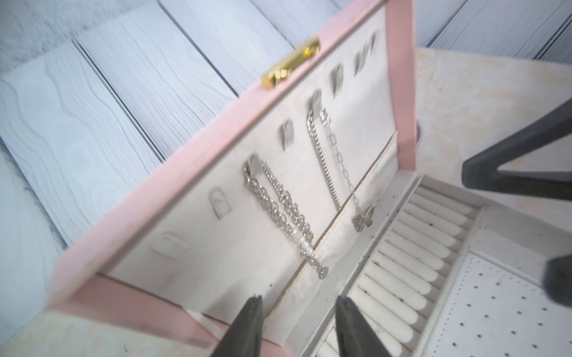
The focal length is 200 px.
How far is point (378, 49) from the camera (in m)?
0.136
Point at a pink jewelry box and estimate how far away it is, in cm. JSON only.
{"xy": [120, 253], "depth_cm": 7.4}
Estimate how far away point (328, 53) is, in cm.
10.6
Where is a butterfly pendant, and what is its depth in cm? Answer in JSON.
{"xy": [362, 220], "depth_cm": 20.0}
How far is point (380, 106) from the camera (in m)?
0.163
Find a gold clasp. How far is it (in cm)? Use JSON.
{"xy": [307, 50], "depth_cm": 8.3}
